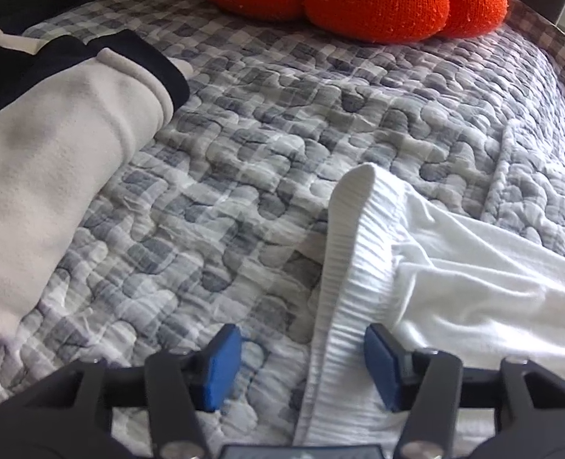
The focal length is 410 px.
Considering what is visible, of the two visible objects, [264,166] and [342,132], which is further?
[342,132]

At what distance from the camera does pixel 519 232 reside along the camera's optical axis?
19.1 centimetres

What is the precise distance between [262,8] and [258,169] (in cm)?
18.3

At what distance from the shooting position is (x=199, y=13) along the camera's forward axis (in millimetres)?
349

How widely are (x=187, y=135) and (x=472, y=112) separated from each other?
21.1 centimetres

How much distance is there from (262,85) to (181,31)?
0.393ft

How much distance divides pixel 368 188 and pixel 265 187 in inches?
2.50

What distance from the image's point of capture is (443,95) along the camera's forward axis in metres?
0.293

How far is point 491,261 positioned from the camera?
17.5 cm

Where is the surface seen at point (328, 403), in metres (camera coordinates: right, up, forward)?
(0.017, -0.066, 0.146)

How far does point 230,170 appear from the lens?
226 millimetres

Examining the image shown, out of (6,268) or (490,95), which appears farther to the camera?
(490,95)

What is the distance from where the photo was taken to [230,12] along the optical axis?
0.344 metres

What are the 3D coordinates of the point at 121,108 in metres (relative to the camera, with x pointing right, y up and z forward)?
(-0.085, 0.064, 0.198)

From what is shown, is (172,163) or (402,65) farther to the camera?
(402,65)

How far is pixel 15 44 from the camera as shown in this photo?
0.234 metres

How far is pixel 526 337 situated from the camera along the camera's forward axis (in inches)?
5.74

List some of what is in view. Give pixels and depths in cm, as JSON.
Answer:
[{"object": "white garment", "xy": [498, 289], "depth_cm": 15.4}, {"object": "bed", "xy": [251, 135], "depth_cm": 23.7}]
